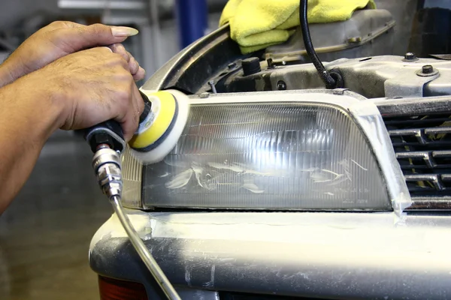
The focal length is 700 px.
longest extent of the yellow polishing pad: 3.6 inches
